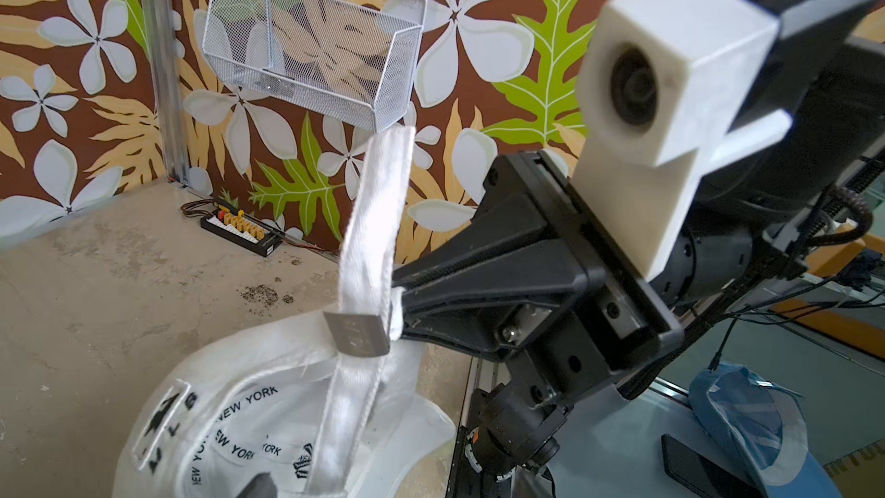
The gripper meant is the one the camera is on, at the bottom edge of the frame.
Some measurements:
Prompt: Does the flat metal buckle lie left or right of the jaws?
Response: Left

Prompt: How far must the jaws travel forward to reach the level of the flat metal buckle?
Response: 1.3 in

